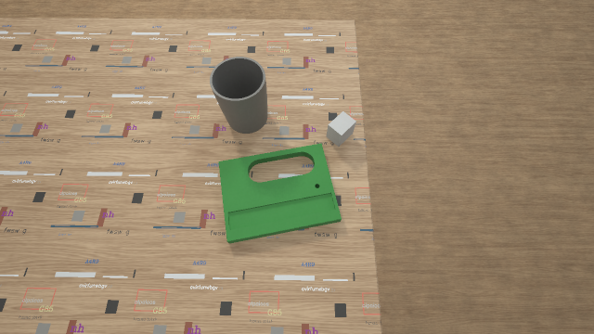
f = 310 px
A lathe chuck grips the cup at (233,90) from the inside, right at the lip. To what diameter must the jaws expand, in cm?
7.3 centimeters
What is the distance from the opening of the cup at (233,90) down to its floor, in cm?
9.6 centimeters
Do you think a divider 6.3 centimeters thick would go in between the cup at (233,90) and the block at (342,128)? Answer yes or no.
Yes
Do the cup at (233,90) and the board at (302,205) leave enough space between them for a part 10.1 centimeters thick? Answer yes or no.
No
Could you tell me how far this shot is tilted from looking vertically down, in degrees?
25°
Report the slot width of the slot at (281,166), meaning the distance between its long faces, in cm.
3.9 centimeters
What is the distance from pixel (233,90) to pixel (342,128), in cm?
19.0 centimeters
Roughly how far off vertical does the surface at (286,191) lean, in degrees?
90°
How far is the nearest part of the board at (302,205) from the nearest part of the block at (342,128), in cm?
2.1 centimeters
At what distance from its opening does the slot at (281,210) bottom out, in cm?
0.4 centimeters
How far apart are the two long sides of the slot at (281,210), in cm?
2.6 centimeters
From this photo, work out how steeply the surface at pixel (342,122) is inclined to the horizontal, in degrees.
0°
